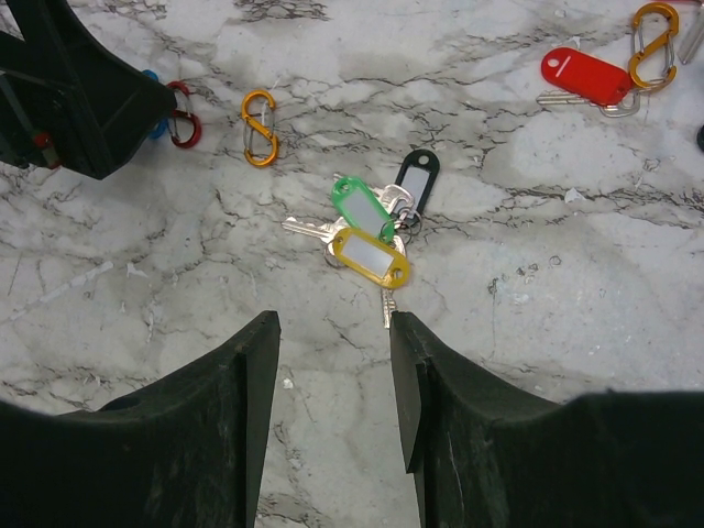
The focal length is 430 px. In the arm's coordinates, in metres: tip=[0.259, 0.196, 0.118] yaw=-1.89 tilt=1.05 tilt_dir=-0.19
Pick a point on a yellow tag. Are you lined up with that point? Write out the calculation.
Yellow tag: pixel (360, 252)
Going straight down, the gripper lands at: (380, 325)
Gap right in the image ≈ -0.010 m
Gap up in the image ≈ 0.042 m
Image right, in the arm's axes = (cos(yaw), sin(yaw)) = (cos(-1.89), sin(-1.89)) = (-0.314, -0.949)
Image up, in the arm's axes = (-sin(yaw), cos(yaw)) = (0.949, -0.314)
Move = gap right · image right + gap up · image up = -0.010 · (-0.314, -0.949) + 0.042 · (0.949, -0.314) = (0.043, -0.004) m
Target = tip + move = (0.259, 0.196) + (0.043, -0.004) = (0.302, 0.192) m
Length of the move = √(0.043² + (-0.004)²) = 0.043 m
Lined up (within 0.02 m)? 0.043 ≥ 0.02, so no
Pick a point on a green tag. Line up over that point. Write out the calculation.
Green tag: pixel (355, 202)
Going straight down, the gripper lands at: (380, 325)
Gap right in the image ≈ -0.012 m
Gap up in the image ≈ 0.072 m
Image right, in the arm's axes = (cos(yaw), sin(yaw)) = (cos(-1.89), sin(-1.89)) = (-0.314, -0.949)
Image up, in the arm's axes = (-sin(yaw), cos(yaw)) = (0.949, -0.314)
Move = gap right · image right + gap up · image up = -0.012 · (-0.314, -0.949) + 0.072 · (0.949, -0.314) = (0.072, -0.011) m
Target = tip + move = (0.259, 0.196) + (0.072, -0.011) = (0.331, 0.185) m
Length of the move = √(0.072² + (-0.011)²) = 0.073 m
Already lined up (within 0.02 m)? 0.073 ≥ 0.02, so no
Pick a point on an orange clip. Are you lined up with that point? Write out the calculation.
Orange clip: pixel (253, 123)
Going straight down, the gripper lands at: (380, 325)
Gap right in the image ≈ -0.078 m
Gap up in the image ≈ 0.128 m
Image right, in the arm's axes = (cos(yaw), sin(yaw)) = (cos(-1.89), sin(-1.89)) = (-0.314, -0.949)
Image up, in the arm's axes = (-sin(yaw), cos(yaw)) = (0.949, -0.314)
Move = gap right · image right + gap up · image up = -0.078 · (-0.314, -0.949) + 0.128 · (0.949, -0.314) = (0.146, 0.034) m
Target = tip + move = (0.259, 0.196) + (0.146, 0.034) = (0.405, 0.230) m
Length of the move = √(0.146² + 0.034²) = 0.150 m
Lined up (within 0.02 m)? 0.150 ≥ 0.02, so no
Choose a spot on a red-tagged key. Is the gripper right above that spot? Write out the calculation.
Red-tagged key: pixel (568, 68)
Going straight down, the gripper lands at: (380, 325)
Gap right in the image ≈ 0.111 m
Gap up in the image ≈ 0.142 m
Image right, in the arm's axes = (cos(yaw), sin(yaw)) = (cos(-1.89), sin(-1.89)) = (-0.314, -0.949)
Image up, in the arm's axes = (-sin(yaw), cos(yaw)) = (0.949, -0.314)
Move = gap right · image right + gap up · image up = 0.111 · (-0.314, -0.949) + 0.142 · (0.949, -0.314) = (0.100, -0.150) m
Target = tip + move = (0.259, 0.196) + (0.100, -0.150) = (0.359, 0.046) m
Length of the move = √(0.100² + (-0.150)²) = 0.180 m
Lined up (within 0.02 m)? 0.180 ≥ 0.02, so no
